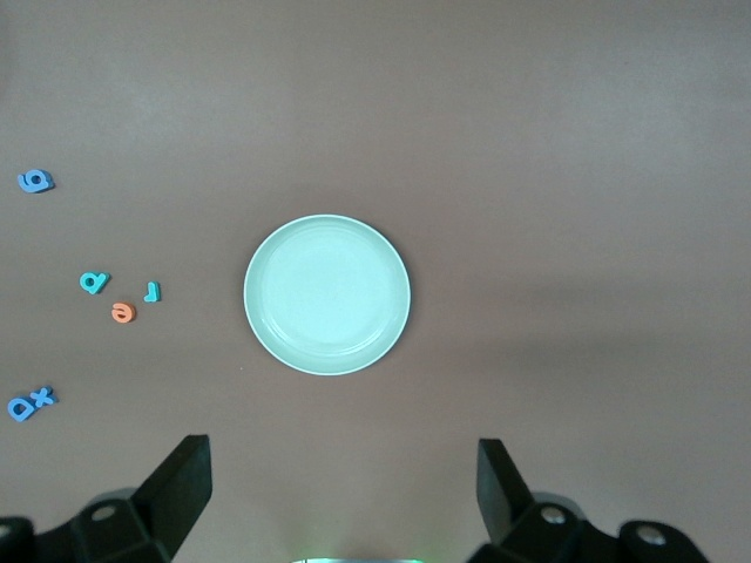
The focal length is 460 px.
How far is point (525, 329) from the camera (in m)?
0.581
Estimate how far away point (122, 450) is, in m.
0.619
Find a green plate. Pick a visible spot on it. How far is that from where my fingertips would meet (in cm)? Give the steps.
Where the fingertips would meet: pixel (348, 448), depth ≈ 16.4 cm
Green plate: pixel (327, 294), depth ≈ 56.5 cm
Forward = object depth − fingertip depth = 56.5 − 16.4 = 40.1 cm
Right of the fingertips ≈ -5.2 cm
Down from the fingertips ≈ -4.5 cm
Distance = √(forward² + right² + down²) = √(40.1² + (-5.2)² + (-4.5)²) = 40.7 cm
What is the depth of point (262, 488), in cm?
63.3
